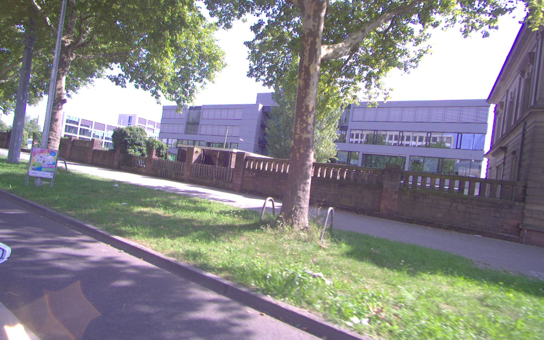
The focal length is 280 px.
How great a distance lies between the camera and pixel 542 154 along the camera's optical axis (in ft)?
36.0

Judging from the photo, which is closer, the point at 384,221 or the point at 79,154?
the point at 384,221

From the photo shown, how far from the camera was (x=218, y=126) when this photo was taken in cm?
6573

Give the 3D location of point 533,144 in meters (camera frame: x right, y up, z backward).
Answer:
(10.36, 1.27, -11.12)

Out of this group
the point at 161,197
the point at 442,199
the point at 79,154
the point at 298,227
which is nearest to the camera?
the point at 298,227

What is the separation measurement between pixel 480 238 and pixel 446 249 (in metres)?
4.70

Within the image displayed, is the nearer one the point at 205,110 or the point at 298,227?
the point at 298,227

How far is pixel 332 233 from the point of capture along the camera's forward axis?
691 cm

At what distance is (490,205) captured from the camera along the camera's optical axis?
11658 millimetres

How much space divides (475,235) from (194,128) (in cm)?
6582

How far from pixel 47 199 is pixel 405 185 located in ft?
45.0

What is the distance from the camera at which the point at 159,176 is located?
22.4 meters

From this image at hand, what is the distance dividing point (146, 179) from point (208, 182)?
4.14 metres

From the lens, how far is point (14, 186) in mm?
8360

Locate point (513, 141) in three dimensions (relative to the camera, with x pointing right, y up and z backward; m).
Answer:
(12.32, 1.77, -14.34)

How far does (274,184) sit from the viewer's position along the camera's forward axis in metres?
17.0

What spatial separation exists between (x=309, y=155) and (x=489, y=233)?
9.70m

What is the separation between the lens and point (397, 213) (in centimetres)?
1346

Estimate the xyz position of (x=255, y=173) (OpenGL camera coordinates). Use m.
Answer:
(-1.16, 0.24, -17.84)

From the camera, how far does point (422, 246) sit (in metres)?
7.53

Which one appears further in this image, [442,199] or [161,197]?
[442,199]

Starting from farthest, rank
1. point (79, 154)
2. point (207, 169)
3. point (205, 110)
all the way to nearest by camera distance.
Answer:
1. point (205, 110)
2. point (79, 154)
3. point (207, 169)

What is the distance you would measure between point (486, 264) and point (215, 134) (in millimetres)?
63205
